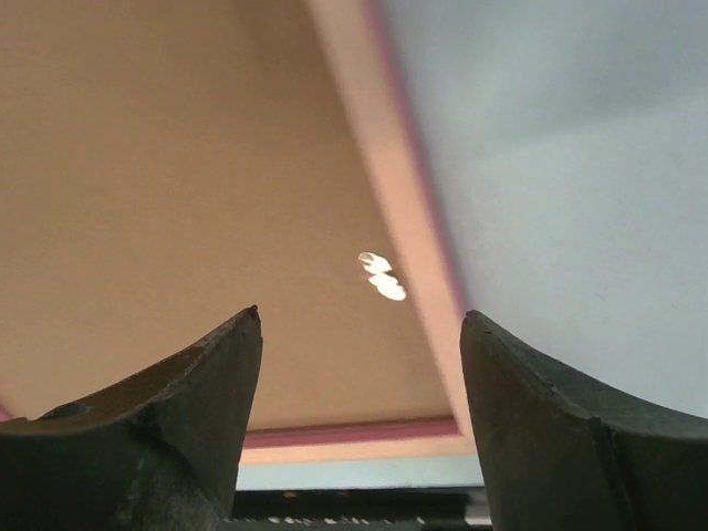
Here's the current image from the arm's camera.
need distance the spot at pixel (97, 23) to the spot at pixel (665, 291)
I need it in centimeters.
24.6 cm.
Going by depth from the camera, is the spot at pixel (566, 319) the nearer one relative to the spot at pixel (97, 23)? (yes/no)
No.
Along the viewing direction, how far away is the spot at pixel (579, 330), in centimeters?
21.0 cm.
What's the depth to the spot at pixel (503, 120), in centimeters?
16.8 cm.
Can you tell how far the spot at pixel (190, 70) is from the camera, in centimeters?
18.2 cm.
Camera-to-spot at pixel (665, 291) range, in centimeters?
19.1 cm.
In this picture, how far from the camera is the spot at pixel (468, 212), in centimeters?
19.1 cm.
